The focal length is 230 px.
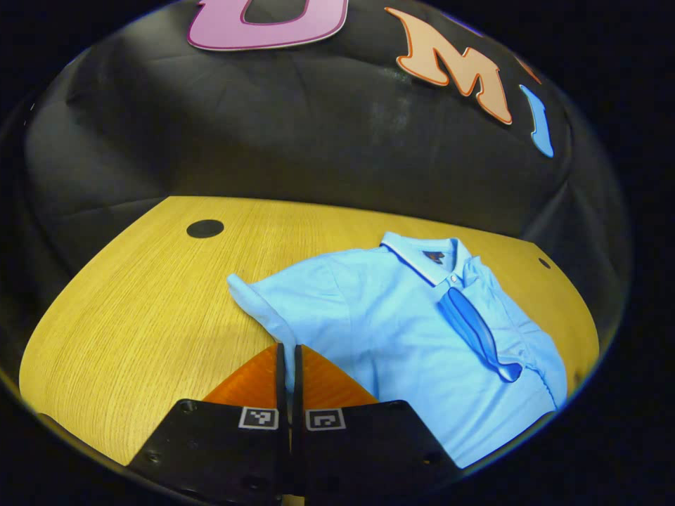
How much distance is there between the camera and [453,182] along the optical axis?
40.3cm

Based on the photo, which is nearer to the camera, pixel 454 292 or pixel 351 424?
pixel 351 424

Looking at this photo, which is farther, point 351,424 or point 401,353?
point 401,353

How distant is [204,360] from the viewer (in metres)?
0.126

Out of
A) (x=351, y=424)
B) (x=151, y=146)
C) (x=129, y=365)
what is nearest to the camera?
(x=351, y=424)

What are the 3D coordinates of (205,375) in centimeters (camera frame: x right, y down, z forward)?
(-8.8, 9.9, 11.6)

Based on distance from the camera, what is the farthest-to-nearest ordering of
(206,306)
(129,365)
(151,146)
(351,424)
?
(151,146) > (206,306) > (129,365) > (351,424)

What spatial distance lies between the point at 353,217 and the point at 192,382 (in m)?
0.350

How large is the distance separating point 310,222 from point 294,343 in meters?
0.239

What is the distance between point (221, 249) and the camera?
0.243 m

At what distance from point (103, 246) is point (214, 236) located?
0.361 m

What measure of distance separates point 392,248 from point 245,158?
0.284 metres

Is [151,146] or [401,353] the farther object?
[151,146]

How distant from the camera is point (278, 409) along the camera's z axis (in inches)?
2.51

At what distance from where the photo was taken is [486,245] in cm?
42.6

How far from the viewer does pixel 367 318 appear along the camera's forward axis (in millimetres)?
201

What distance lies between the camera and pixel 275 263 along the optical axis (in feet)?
0.798

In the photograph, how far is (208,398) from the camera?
63 millimetres

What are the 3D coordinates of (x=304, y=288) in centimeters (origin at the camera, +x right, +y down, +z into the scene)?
(-3.2, 3.9, 21.3)

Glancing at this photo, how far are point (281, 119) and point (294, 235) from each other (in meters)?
0.217

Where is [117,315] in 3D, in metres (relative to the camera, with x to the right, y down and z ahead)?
(-0.196, 0.066, 0.123)

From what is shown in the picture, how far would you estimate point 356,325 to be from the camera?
19.2 centimetres

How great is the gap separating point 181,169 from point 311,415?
1.422 ft
